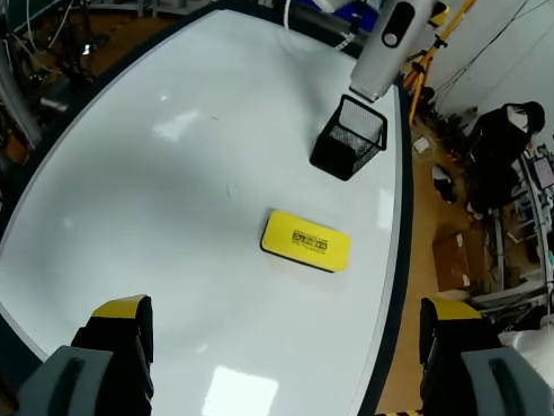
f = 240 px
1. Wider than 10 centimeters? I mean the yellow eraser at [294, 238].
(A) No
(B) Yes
A
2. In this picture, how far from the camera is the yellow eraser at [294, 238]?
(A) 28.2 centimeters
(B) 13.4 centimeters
A
